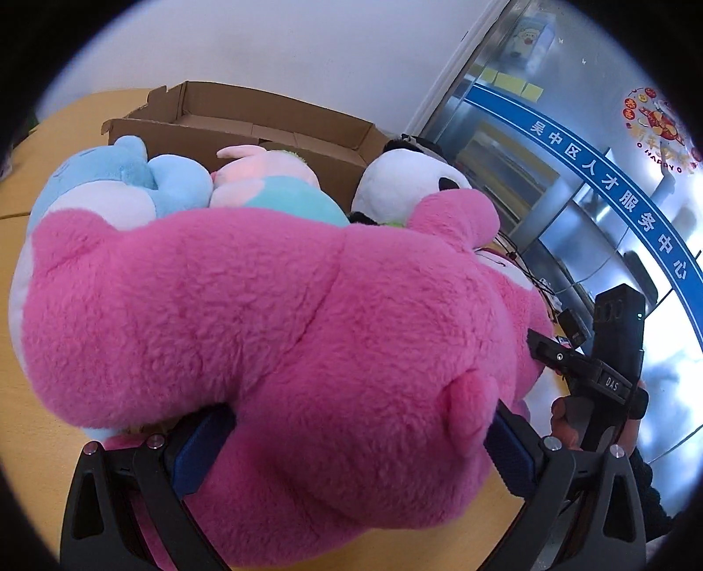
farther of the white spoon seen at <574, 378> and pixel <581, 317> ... White spoon not visible
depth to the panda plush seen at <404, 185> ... 222 millimetres
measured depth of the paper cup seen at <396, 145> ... Can't see any paper cup
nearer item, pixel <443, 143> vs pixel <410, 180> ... Pixel <410, 180>
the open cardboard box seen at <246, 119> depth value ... 428 millimetres
